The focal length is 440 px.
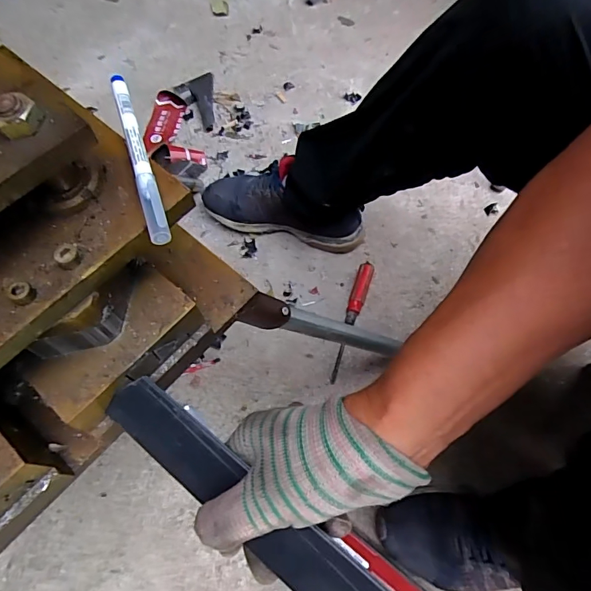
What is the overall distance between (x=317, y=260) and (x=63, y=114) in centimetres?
54.8

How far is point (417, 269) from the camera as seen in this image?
74.0 cm

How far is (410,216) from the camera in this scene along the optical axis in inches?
30.85

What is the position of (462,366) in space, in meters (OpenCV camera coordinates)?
(0.089, 0.038, 0.231)

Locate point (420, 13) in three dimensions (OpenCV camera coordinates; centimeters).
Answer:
(29.5, -66.8, 103.0)

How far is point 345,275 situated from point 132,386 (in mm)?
500

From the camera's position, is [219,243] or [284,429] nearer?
[284,429]

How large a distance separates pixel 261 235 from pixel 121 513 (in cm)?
47.4

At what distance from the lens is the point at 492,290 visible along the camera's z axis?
0.24 metres

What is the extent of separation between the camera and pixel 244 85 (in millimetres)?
940

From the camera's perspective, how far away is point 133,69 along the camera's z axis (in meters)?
0.98

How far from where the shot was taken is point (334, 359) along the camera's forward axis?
67.1 cm

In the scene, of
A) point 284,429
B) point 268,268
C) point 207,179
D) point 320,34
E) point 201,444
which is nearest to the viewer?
point 284,429

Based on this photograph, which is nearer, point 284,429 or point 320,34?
point 284,429

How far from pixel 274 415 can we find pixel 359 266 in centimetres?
48.9

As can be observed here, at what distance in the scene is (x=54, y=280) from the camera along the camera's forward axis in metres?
0.24

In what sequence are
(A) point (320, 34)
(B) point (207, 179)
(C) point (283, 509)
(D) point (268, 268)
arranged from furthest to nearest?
(A) point (320, 34) > (B) point (207, 179) > (D) point (268, 268) > (C) point (283, 509)

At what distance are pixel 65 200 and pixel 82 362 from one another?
0.344 ft

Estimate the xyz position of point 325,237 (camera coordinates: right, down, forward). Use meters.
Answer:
(0.051, -0.097, 0.736)

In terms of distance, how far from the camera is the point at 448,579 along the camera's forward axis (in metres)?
0.52

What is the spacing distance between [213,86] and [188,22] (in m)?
0.24

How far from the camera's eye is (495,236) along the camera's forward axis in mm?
265

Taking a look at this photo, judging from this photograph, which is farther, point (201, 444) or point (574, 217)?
point (201, 444)
